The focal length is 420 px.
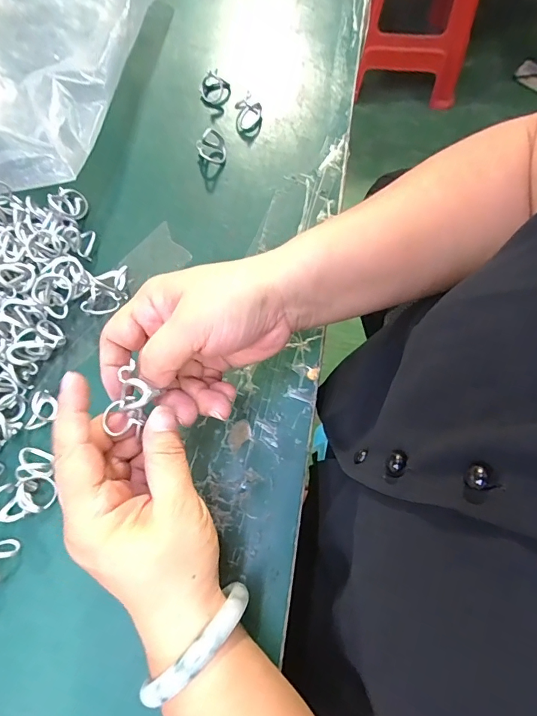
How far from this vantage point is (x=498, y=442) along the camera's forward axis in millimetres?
159

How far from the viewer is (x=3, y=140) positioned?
335 millimetres

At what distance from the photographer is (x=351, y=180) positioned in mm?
1312

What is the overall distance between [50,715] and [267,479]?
186 mm

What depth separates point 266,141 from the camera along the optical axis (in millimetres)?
380

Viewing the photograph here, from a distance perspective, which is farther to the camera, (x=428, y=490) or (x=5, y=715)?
(x=5, y=715)

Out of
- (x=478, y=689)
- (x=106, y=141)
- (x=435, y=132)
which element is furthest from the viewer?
(x=435, y=132)

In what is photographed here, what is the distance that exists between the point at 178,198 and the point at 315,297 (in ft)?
0.622

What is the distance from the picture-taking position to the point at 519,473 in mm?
147

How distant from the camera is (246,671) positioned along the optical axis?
7.79 inches

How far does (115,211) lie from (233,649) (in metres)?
0.336

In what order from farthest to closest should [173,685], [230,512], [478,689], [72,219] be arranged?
[72,219], [230,512], [173,685], [478,689]

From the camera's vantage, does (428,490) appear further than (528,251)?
No

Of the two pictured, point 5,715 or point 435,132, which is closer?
point 5,715

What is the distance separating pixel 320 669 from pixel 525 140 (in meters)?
0.407

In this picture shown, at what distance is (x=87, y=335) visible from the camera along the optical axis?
324 millimetres

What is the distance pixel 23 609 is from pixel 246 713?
16.3 cm

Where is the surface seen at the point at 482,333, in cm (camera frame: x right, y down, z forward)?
(9.7, -1.1, 19.0)

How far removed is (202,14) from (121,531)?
1.638 feet

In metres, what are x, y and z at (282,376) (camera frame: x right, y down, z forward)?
(0.010, 0.014, 0.307)

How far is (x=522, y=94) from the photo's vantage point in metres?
1.425

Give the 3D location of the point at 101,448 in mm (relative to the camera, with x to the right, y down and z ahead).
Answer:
(-94, 51, 234)

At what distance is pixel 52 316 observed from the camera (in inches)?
12.37
